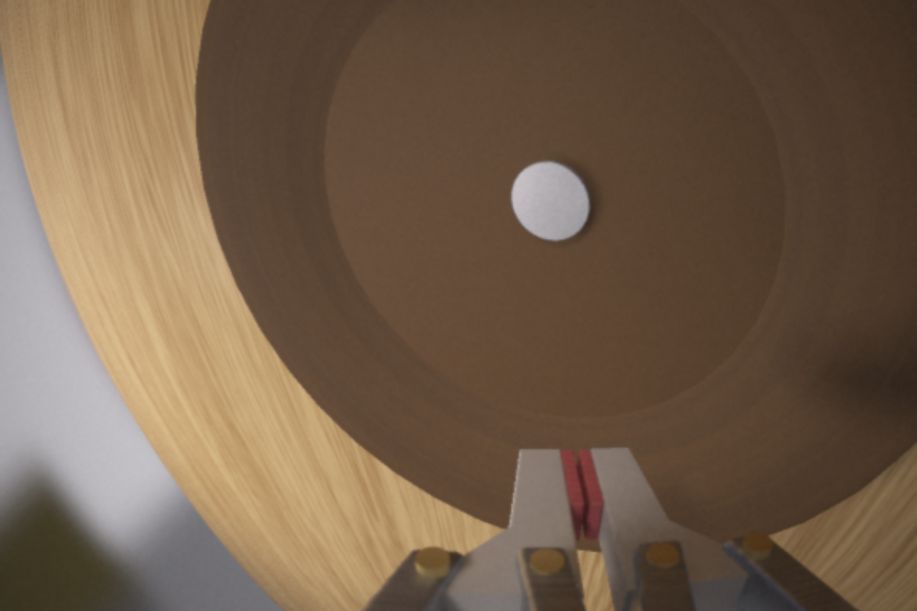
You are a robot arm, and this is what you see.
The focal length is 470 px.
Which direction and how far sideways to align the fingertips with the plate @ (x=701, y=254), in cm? right by 3.1 cm
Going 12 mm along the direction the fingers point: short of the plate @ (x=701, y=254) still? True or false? true
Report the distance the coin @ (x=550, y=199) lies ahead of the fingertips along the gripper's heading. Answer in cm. 3.6 cm
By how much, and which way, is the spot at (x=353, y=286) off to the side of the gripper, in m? left by 0.066 m
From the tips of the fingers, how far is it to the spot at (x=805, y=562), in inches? 5.1 in
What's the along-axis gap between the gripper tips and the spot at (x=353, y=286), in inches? 3.0 in
